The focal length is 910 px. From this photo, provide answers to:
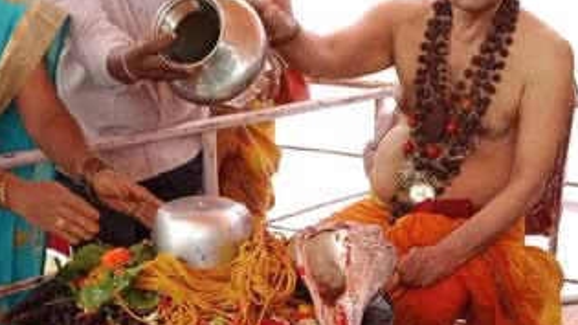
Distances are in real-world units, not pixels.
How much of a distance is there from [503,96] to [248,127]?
1.23 metres

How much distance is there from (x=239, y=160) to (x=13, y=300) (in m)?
1.18

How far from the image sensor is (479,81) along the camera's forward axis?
259cm

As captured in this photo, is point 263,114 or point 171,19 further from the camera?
point 263,114

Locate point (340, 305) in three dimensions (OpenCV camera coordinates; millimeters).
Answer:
(98, 273, 1740)

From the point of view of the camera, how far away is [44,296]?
194 cm

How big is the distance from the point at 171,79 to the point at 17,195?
500mm

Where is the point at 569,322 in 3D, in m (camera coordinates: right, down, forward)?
(1.23, 0.70, 3.97)

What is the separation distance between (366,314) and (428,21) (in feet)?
3.93

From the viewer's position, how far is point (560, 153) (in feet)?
9.37

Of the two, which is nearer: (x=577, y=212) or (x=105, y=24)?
(x=105, y=24)

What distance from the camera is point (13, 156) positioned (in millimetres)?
2402

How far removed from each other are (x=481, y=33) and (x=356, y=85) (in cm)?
213

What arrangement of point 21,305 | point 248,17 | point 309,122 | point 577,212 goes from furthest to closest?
point 309,122 → point 577,212 → point 248,17 → point 21,305

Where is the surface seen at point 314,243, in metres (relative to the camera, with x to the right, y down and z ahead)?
(0.05, 0.17, 1.89)

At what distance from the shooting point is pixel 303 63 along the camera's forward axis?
271 centimetres

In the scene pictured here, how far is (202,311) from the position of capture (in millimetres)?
1727

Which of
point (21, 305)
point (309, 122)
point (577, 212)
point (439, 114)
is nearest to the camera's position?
point (21, 305)

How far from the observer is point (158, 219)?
189cm

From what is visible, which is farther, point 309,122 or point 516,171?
point 309,122

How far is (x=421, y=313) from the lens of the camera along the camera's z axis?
242cm

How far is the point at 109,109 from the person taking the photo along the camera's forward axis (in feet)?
9.36

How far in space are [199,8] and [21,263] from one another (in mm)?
877
